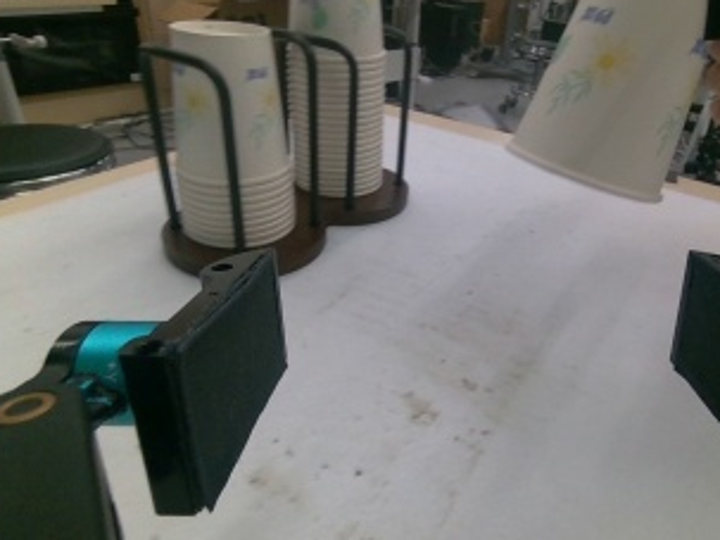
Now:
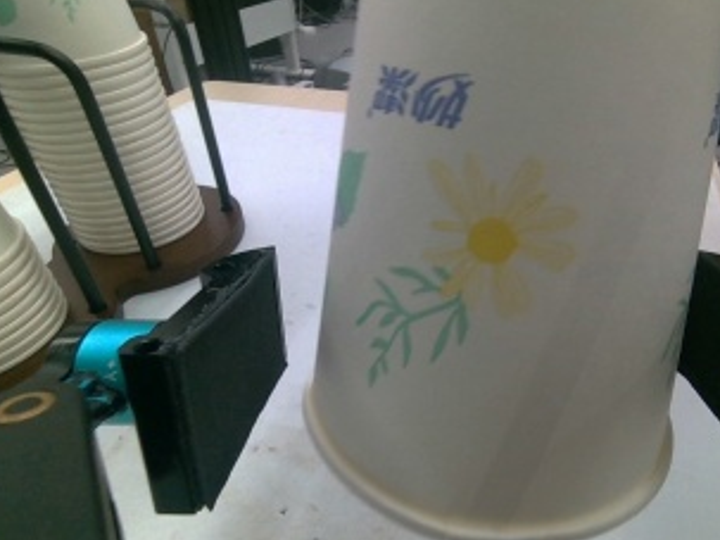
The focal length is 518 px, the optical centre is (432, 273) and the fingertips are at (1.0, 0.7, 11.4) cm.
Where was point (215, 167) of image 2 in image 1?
[400, 151]
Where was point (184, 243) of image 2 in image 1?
[370, 198]
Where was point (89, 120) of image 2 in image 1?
[349, 97]
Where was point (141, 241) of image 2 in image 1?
[348, 188]
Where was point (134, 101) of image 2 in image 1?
[371, 90]
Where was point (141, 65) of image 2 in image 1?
[380, 68]
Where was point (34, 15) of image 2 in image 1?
[337, 26]
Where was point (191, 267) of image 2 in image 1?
[369, 215]
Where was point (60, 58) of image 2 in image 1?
[348, 53]
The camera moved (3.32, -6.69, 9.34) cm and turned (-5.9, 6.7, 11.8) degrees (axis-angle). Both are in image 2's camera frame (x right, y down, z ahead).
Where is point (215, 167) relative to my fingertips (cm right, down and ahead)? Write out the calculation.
In image 1: (400, 151)
Lens distortion: small
Corrected for the turn = (400, 151) rotated by (5.9, -6.7, -11.8) degrees = (306, 107)
Shift in x = 306 - 215 = 91 px
Pixels from centre = 306 - 432 = -126 px
Depth = (focal length * move right - pixels from centre * move ahead) / shift = (518 * 3.32 - (-126) * 9.34) / 91 = (1719.76 - (-1176.84)) / 91 = 2896.6 / 91 = 31.8 cm
Right of the camera: about -13.5 cm
Down from the camera: about -6.6 cm
Offset = (right, down, depth) - fingertips = (-13.5, -6.6, 31.8) - (1.0, 0.7, 11.4) = (-14.5, -7.3, 20.4) cm
If I closed now, would that point be between the fingertips? no
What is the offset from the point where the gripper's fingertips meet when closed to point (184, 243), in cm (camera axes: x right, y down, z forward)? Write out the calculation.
In image 1: (370, 198)
Lens distortion: small
Corrected for the turn = (370, 198) rotated by (5.9, -6.7, -11.8) degrees = (286, 162)
Shift in x = 286 - 184 = 102 px
Pixels from centre = 286 - 432 = -146 px
Depth = (focal length * move right - pixels from centre * move ahead) / shift = (518 * 3.32 - (-146) * 9.34) / 102 = (1719.76 - (-1363.64)) / 102 = 3083.4 / 102 = 30.2 cm
Right of the camera: about -14.6 cm
Down from the camera: about -1.8 cm
Offset = (right, down, depth) - fingertips = (-14.6, -1.8, 30.2) - (1.0, 0.7, 11.4) = (-15.6, -2.5, 18.8) cm
If I closed now, would that point be between the fingertips? no
